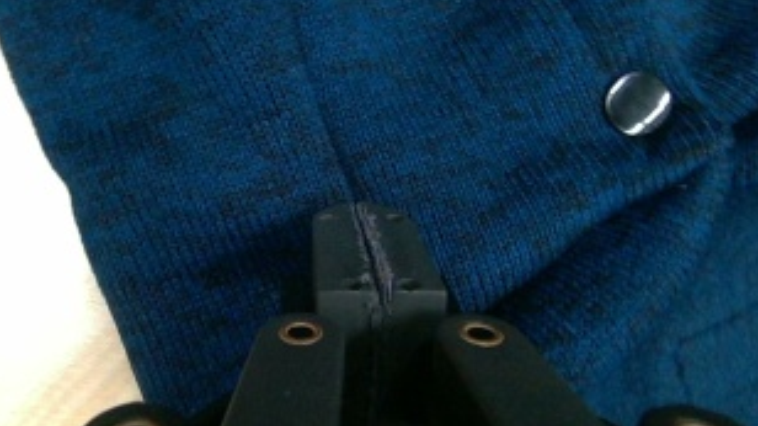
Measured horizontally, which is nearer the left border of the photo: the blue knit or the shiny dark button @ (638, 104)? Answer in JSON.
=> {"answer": "the blue knit"}
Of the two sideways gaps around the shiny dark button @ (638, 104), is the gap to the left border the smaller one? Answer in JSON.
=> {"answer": "no"}
